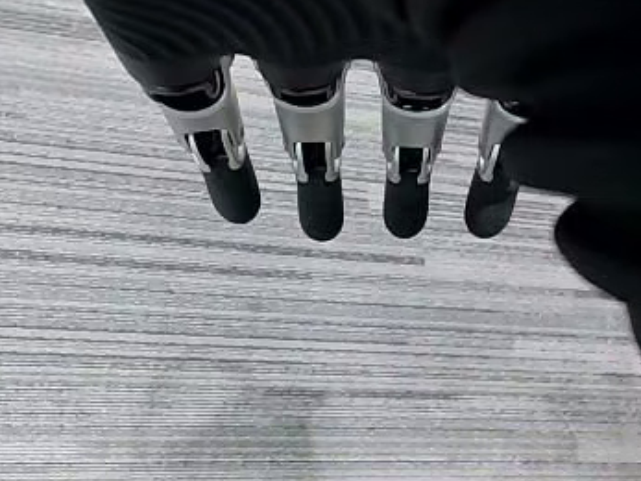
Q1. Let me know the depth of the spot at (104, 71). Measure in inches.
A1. 27.2 in

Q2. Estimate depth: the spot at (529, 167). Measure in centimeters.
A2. 6.9 cm

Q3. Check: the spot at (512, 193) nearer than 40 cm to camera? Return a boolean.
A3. True

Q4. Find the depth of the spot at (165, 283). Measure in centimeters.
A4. 59.6 cm

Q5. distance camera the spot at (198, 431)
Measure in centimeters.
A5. 53.8 cm

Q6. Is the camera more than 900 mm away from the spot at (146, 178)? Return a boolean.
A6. False

